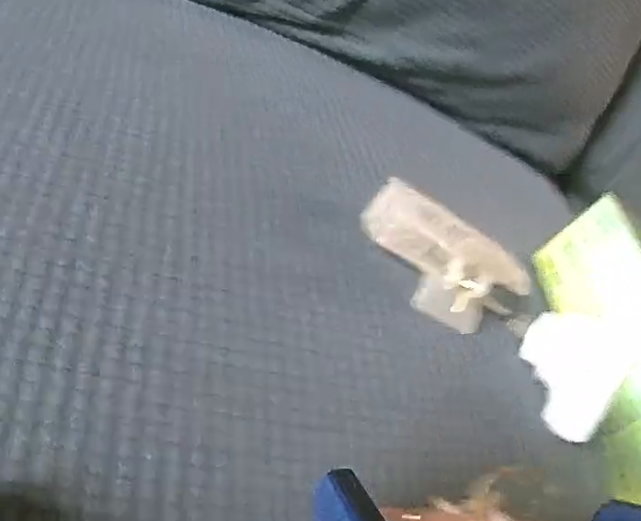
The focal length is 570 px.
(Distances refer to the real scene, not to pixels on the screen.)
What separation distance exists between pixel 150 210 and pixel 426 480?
0.445ft

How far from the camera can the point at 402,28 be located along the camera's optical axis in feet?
1.303

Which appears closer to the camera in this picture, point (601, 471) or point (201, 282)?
point (201, 282)

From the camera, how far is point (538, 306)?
1.091 feet

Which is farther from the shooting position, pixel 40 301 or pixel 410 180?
pixel 410 180

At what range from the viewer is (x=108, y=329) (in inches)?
5.96

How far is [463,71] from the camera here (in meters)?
0.430

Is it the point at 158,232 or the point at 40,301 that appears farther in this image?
the point at 158,232

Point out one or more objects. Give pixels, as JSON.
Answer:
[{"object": "clear clip", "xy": [445, 256]}, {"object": "hair clip", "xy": [480, 513]}]

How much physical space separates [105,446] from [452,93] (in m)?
0.406

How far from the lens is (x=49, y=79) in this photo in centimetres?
21.1

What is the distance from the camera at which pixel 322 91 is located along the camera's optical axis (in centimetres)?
34.6

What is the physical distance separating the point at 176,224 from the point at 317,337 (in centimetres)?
6.4

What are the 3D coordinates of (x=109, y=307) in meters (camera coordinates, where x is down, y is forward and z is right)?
(0.013, 0.156, -0.061)

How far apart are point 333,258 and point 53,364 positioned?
0.420 feet

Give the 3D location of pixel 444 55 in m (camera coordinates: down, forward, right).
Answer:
(-0.157, 0.417, 0.104)

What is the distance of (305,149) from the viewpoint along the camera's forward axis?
0.929 ft

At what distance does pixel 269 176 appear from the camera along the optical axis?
249mm
